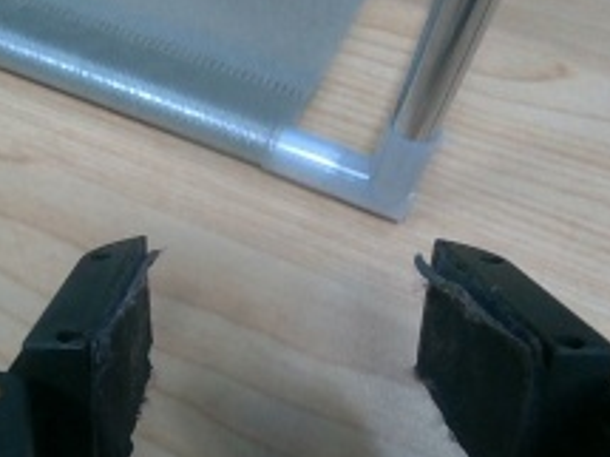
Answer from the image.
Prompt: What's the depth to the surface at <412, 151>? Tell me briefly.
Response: Estimated at 13.3 cm.

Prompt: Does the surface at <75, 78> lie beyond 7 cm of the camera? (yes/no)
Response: Yes.

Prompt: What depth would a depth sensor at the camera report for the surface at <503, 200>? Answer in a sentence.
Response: The camera is 16.4 cm from the surface at <503, 200>.

